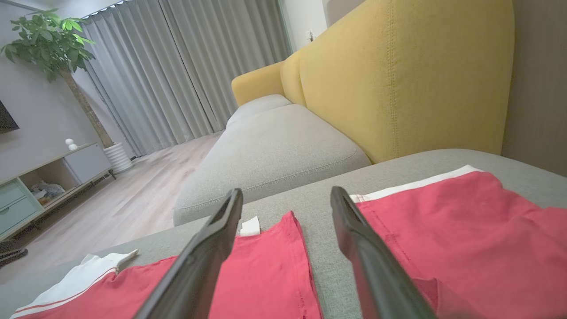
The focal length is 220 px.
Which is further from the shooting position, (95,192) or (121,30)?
(121,30)

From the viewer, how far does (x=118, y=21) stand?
2884 mm

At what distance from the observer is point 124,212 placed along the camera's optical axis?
1592 mm

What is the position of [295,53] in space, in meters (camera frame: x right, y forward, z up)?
(0.087, 1.623, 0.923)

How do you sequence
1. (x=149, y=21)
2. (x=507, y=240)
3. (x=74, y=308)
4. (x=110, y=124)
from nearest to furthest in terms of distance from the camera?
1. (x=507, y=240)
2. (x=74, y=308)
3. (x=149, y=21)
4. (x=110, y=124)

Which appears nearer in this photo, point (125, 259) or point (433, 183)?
point (433, 183)

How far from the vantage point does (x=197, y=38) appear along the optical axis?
307.2 centimetres

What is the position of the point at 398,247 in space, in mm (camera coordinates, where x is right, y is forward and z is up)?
(90, 172, -56)

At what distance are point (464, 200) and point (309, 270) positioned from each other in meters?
0.165

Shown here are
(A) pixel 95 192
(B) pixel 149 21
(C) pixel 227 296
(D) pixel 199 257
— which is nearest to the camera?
(D) pixel 199 257

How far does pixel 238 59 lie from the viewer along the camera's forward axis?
3227 mm

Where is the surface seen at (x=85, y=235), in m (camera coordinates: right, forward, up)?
(-1.342, 1.424, -0.395)

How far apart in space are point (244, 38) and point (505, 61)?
338.7 cm

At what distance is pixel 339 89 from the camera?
718 mm

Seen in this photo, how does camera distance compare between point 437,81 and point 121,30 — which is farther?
point 121,30

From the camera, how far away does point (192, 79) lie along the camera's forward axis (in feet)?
10.740

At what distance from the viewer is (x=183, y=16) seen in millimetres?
2951

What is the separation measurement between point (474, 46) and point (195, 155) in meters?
2.547

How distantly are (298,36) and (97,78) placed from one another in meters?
2.997

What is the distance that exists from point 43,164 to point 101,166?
601mm

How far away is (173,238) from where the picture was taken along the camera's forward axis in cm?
36.3

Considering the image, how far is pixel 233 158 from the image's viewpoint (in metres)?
0.690

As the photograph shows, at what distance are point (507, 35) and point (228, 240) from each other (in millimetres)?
651
